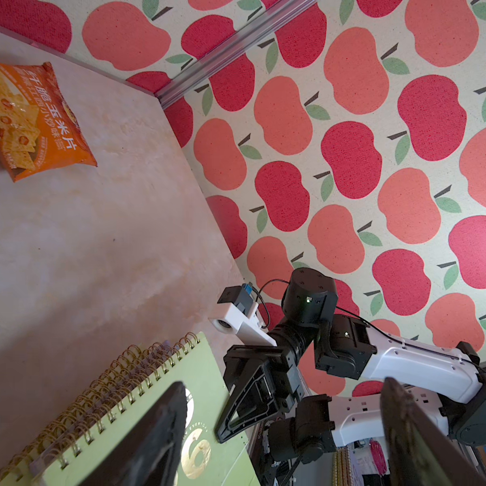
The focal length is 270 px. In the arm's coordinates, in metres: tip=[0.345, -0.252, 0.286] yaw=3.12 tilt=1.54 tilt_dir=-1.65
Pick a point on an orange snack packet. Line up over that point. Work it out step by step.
Orange snack packet: pixel (24, 117)
Where the gripper would land: left of the picture
Gap right in the picture ≈ -0.179 m (as if seen from straight overhead; perspective puts the point's pixel right of the landing spot)
Gap up in the picture ≈ 0.267 m
Picture right, in the arm's axes = (cos(yaw), sin(yaw)) = (cos(3.12), sin(3.12)) = (-1.000, 0.022)
Picture up, in the arm's axes = (-sin(yaw), cos(yaw)) = (-0.022, -1.000)
Move = gap right × picture right + gap up × picture up = -0.179 × (-1.000, 0.022) + 0.267 × (-0.022, -1.000) = (0.173, -0.271) m
Target = tip + move = (0.345, -0.252) + (0.173, -0.271) = (0.518, -0.523) m
Distance to move = √(0.173² + (-0.271)²) = 0.322 m
Lined up to begin with (within 0.02 m)? 0.322 ≥ 0.02, so no
